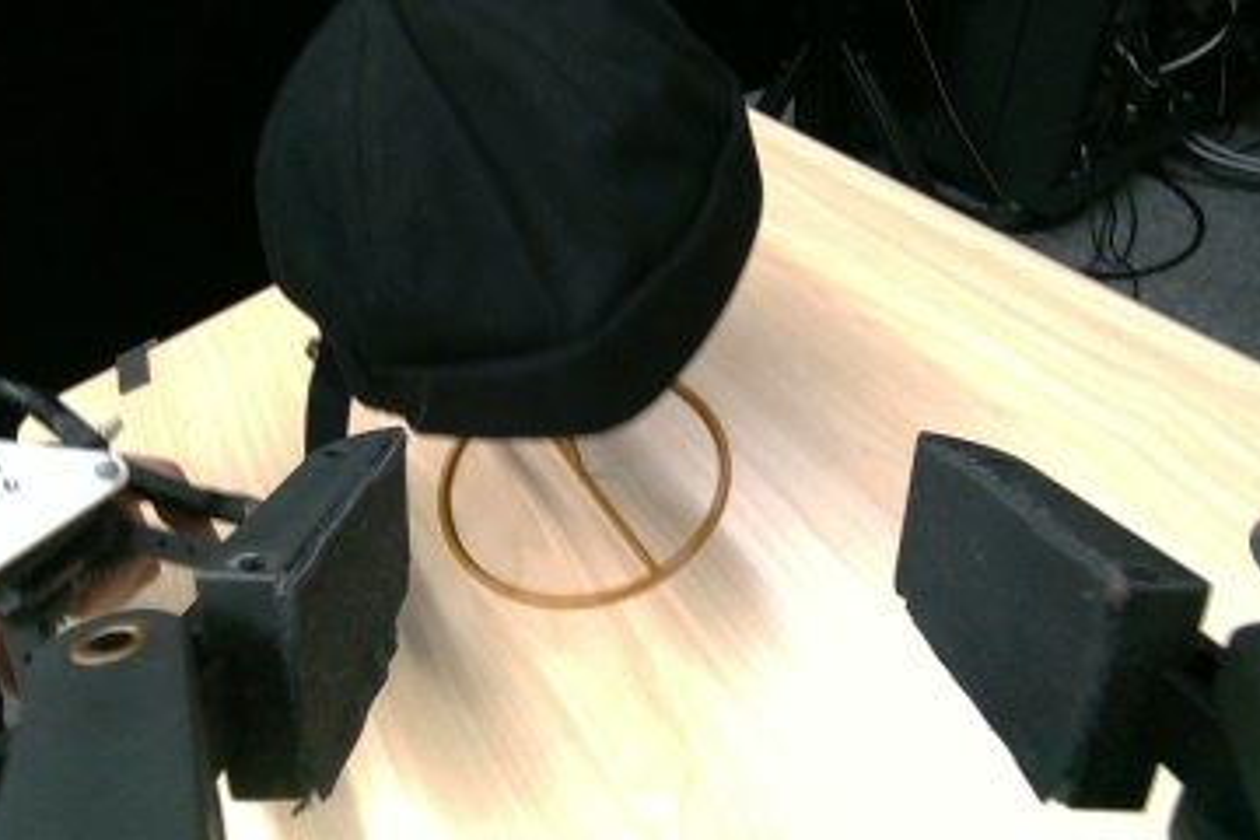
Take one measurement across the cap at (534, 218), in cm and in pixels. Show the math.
Real span ≈ 15.8 cm
Opposite edges: (260, 218), (757, 218)
Span in pixels = 757 - 260 = 497 px
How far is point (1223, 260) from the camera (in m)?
1.30
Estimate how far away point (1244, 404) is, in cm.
36.7
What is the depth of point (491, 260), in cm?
20.6
